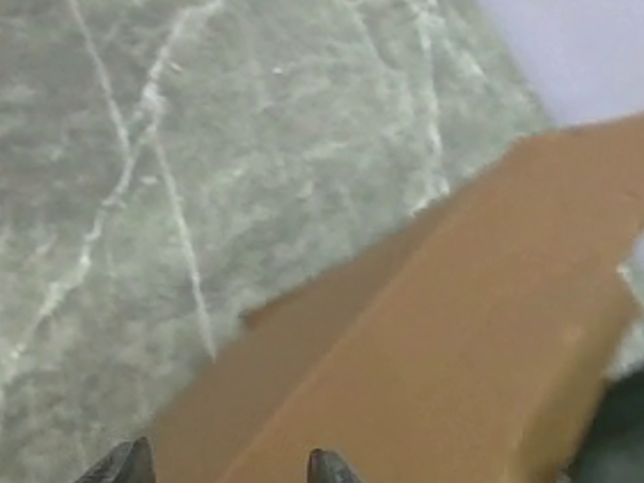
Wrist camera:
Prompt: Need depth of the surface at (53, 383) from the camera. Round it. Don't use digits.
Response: thirty-eight centimetres

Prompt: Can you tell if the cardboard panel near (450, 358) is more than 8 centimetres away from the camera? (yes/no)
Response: yes

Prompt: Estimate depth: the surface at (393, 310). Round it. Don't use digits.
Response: twenty-one centimetres

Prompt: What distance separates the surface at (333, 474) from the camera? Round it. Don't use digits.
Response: thirteen centimetres

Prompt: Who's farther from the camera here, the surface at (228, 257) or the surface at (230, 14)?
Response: the surface at (230, 14)

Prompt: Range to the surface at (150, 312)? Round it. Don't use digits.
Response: forty-two centimetres

